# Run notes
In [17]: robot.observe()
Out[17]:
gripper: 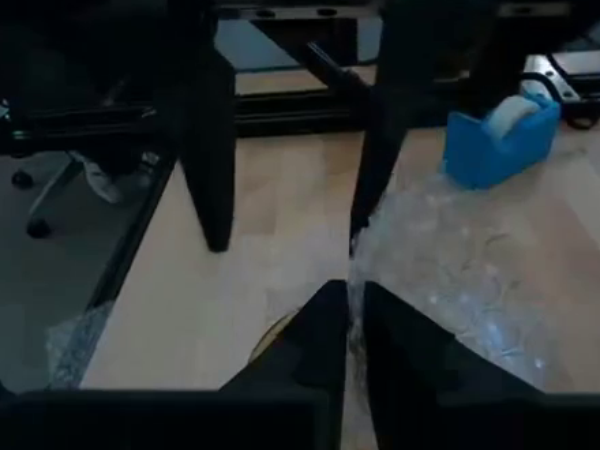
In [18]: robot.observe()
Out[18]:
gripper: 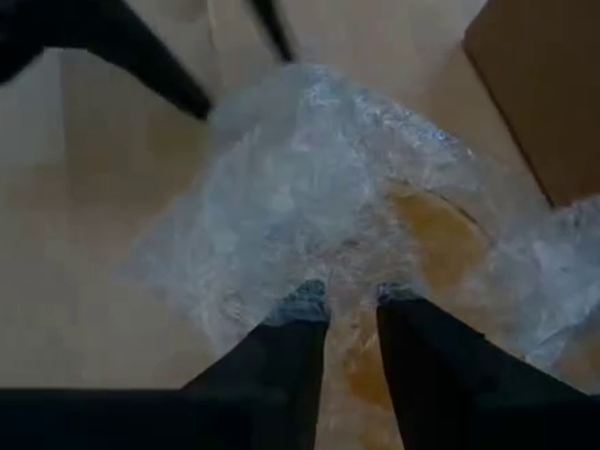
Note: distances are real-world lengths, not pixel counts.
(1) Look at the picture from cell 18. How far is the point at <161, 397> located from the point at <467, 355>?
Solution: 49 mm
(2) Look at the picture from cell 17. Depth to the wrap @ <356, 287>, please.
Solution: 99 mm
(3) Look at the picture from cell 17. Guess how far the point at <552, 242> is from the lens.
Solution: 353 mm
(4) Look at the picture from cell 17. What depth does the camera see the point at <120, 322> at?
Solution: 330 mm
